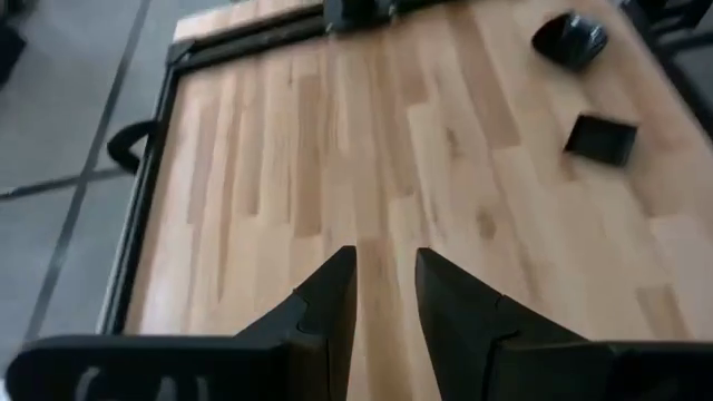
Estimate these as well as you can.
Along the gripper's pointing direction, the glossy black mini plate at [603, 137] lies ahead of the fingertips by 0.31 metres.
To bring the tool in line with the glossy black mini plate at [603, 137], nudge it right.
